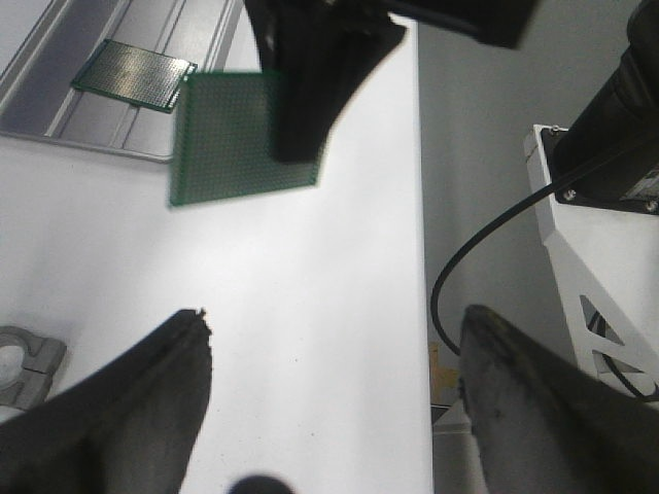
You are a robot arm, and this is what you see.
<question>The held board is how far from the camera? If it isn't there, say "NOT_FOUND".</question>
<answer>0.211 m</answer>
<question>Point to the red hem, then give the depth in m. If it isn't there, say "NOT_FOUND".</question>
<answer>NOT_FOUND</answer>
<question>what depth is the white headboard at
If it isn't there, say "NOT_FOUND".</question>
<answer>NOT_FOUND</answer>
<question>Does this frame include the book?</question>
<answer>nope</answer>
